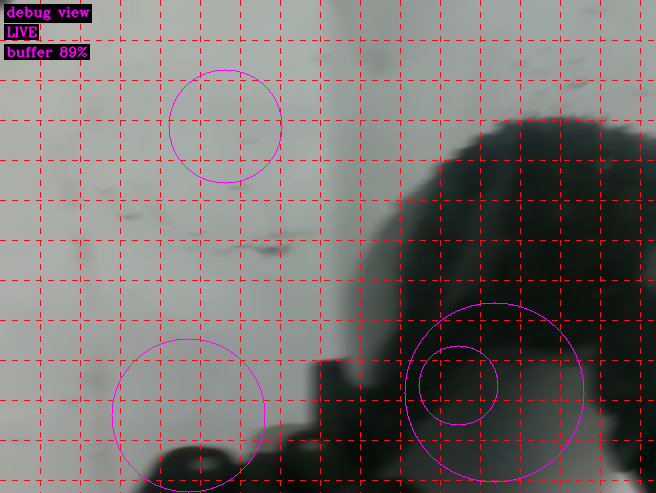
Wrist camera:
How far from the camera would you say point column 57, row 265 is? 307 mm.
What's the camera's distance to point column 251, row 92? 354 mm.
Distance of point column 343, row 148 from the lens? 324 mm.
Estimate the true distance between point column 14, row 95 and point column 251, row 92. 94 mm.
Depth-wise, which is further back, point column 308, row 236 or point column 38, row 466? Point column 308, row 236.
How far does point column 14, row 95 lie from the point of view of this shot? 362 mm.
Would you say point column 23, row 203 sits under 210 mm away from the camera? No.
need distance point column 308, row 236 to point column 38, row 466 111 mm.
